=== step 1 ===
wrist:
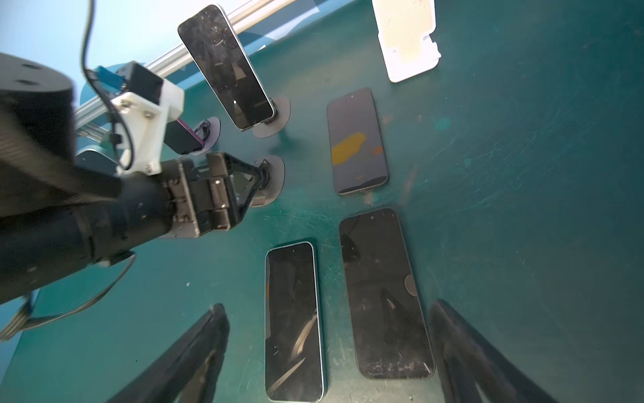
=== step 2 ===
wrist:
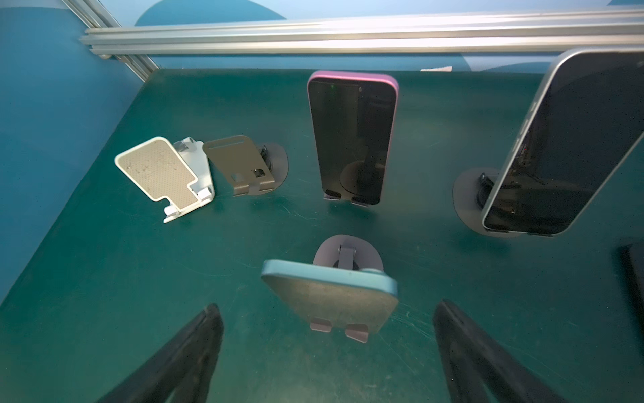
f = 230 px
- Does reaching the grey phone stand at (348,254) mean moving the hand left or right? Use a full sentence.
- For alignment with the grey phone stand at (348,254), the direction of travel is right.
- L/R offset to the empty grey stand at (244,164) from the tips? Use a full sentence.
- Lining my fingers up with the empty grey stand at (244,164) takes a sideways move of 95 mm to the left.
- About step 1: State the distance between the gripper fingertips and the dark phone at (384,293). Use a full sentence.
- The gap between the jaw tips and the dark phone at (384,293) is about 156 mm.
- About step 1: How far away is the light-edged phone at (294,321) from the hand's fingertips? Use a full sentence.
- The gap from the gripper tips to the light-edged phone at (294,321) is around 190 mm.
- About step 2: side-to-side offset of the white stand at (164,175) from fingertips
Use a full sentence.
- The off-center distance of the white stand at (164,175) from the gripper centerline is 203 mm to the left.
